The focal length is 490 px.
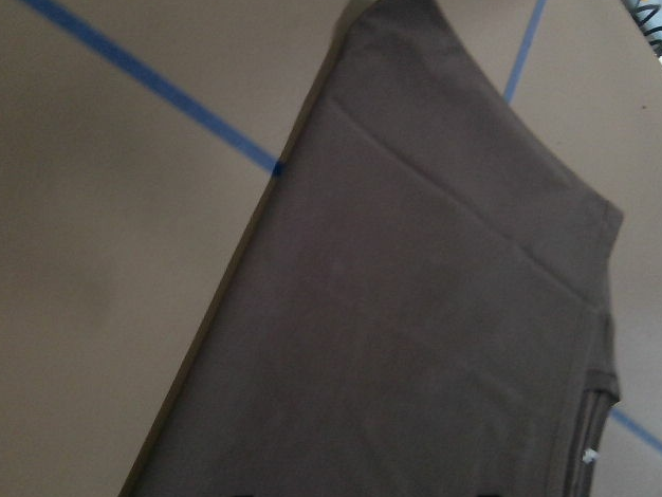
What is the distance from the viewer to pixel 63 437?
211 mm

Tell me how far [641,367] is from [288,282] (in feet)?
1.194

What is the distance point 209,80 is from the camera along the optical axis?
0.818 ft

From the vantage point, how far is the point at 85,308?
0.217 m

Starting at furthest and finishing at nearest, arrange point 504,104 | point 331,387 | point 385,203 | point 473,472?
point 504,104
point 473,472
point 385,203
point 331,387

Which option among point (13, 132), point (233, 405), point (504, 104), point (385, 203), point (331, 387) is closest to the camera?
point (13, 132)

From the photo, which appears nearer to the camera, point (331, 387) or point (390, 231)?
point (331, 387)

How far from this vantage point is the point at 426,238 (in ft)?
1.003

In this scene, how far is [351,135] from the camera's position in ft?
0.936

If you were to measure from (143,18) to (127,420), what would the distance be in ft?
0.617

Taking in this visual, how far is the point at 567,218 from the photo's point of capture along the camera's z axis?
39.1 centimetres

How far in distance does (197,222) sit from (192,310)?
0.141 feet

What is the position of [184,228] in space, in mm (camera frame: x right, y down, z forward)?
(-71, -10, 239)

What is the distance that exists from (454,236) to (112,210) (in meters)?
0.202

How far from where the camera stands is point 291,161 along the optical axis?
0.269 metres

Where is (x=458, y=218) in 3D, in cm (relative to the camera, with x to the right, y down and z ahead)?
(8.3, -2.0, 32.2)

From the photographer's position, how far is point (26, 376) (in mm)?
205

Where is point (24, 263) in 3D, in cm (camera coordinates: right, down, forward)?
(-12.8, 0.6, 20.6)

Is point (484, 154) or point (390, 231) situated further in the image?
point (484, 154)

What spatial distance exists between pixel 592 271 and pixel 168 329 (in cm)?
34.3

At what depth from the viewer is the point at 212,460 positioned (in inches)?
9.31

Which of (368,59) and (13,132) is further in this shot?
(368,59)

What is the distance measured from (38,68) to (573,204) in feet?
1.220
